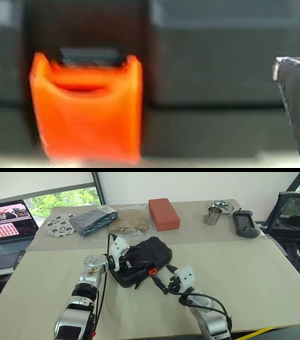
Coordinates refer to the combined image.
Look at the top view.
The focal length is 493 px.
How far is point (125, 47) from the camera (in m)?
0.141
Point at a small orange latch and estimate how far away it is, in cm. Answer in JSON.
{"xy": [86, 104], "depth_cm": 13.2}
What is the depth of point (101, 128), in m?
0.136
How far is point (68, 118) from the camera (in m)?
0.135
